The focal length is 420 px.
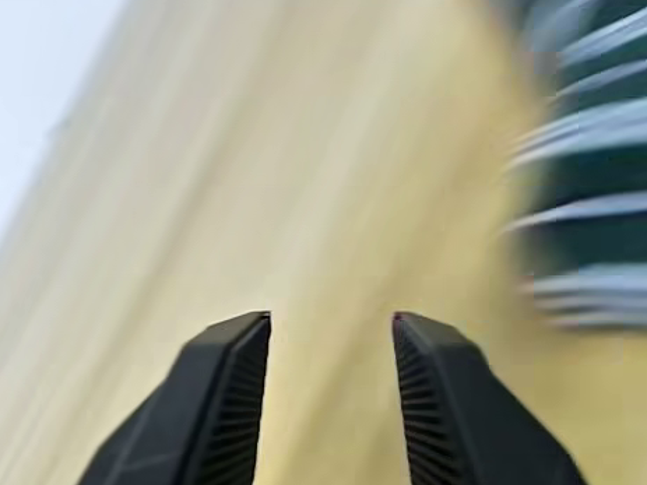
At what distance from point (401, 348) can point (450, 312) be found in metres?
0.067

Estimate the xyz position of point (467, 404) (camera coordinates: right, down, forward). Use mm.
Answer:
(21, 24, 61)

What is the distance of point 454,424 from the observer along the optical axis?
0.191 ft

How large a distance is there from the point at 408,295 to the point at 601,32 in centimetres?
11.4

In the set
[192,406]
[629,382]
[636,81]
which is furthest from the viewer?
[636,81]

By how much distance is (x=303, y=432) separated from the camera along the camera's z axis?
0.536 feet

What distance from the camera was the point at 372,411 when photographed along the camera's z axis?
0.149 metres

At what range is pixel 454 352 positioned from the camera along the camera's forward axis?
7.1 centimetres

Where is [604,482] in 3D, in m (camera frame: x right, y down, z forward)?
(0.070, 0.060, 0.101)

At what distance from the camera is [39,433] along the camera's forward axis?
31.4 cm

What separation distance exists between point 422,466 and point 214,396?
3.8cm

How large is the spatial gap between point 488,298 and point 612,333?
0.036 m

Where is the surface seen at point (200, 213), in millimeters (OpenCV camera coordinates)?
(-87, -20, 301)

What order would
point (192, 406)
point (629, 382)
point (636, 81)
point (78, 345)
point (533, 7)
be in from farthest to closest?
1. point (78, 345)
2. point (533, 7)
3. point (636, 81)
4. point (629, 382)
5. point (192, 406)

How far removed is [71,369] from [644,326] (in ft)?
1.201

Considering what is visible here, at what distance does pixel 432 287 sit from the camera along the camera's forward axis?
157 millimetres

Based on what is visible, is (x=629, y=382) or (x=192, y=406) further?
(x=629, y=382)

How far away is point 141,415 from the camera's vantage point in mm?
59

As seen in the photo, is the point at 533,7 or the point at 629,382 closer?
the point at 629,382

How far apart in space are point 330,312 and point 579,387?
97 millimetres

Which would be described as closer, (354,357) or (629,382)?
(629,382)

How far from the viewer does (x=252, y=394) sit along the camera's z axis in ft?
0.248

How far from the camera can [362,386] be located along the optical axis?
0.513 feet
